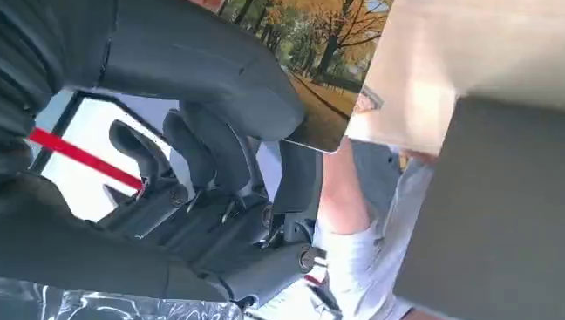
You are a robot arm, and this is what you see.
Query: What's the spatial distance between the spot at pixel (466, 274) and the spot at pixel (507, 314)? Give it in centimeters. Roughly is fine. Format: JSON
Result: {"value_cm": 4}
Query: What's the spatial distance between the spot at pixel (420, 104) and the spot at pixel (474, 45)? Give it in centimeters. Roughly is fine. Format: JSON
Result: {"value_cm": 13}
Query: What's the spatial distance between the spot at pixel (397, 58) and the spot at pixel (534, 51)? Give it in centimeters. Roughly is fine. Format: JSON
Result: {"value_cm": 13}
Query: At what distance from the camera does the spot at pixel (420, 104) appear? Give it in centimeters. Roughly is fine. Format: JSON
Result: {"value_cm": 48}
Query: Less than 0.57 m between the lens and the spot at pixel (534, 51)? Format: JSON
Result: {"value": true}
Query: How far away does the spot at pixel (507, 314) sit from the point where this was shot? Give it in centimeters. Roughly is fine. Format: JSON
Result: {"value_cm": 26}
